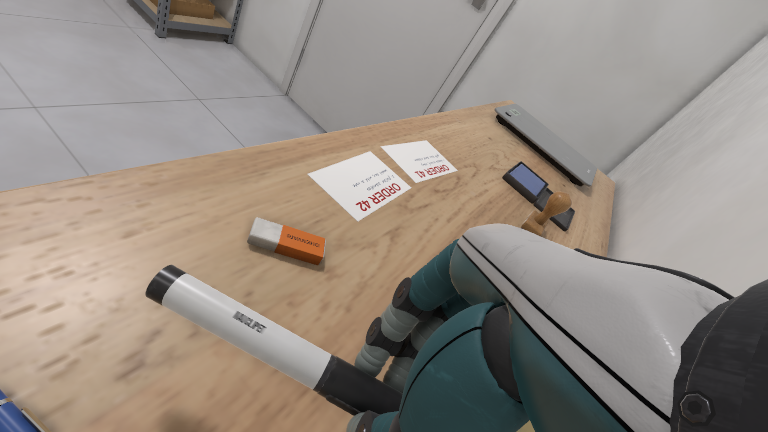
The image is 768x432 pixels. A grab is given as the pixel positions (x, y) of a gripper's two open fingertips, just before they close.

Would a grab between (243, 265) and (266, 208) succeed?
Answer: Yes

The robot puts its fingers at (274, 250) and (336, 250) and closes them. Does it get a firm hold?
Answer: No

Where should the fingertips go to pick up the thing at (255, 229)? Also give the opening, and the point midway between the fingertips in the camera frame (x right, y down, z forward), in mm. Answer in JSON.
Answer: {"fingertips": [[260, 211], [322, 284]], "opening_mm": 85, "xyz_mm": [-78, 26, 300]}

